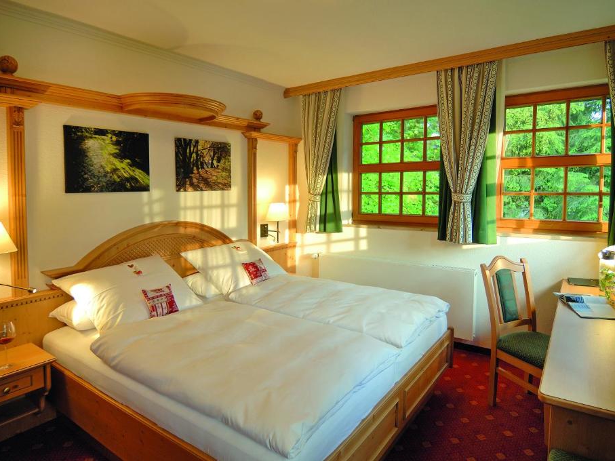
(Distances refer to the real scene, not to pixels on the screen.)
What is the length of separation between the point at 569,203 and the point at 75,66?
151 inches

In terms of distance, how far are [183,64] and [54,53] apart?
101cm

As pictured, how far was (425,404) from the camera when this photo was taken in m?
2.76

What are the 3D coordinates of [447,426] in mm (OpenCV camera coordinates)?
(863, 1207, 2554)

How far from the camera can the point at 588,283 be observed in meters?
2.96

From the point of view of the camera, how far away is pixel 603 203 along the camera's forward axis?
320 cm

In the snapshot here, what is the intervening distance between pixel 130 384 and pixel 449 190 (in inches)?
112

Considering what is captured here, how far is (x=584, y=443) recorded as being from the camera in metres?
1.34

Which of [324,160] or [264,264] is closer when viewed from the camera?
[264,264]

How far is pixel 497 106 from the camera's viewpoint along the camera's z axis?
3365 mm

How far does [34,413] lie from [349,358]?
1988mm

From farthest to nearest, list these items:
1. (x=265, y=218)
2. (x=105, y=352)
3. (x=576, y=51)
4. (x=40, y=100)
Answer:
(x=265, y=218) > (x=576, y=51) > (x=40, y=100) > (x=105, y=352)

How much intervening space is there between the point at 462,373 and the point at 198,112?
9.49 ft

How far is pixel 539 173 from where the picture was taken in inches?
136

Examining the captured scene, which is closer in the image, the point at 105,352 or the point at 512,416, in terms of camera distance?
the point at 105,352

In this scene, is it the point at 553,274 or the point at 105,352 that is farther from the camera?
the point at 553,274

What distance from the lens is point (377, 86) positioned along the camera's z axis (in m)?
4.12

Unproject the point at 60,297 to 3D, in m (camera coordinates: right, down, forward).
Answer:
(-1.60, 0.43, 2.77)

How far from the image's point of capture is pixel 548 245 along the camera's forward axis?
130 inches

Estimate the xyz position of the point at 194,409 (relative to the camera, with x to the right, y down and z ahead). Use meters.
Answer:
(-0.47, 0.74, 1.75)

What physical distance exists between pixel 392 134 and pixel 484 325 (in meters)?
2.05

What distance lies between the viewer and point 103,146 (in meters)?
2.99

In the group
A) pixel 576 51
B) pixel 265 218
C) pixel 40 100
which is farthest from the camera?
pixel 265 218
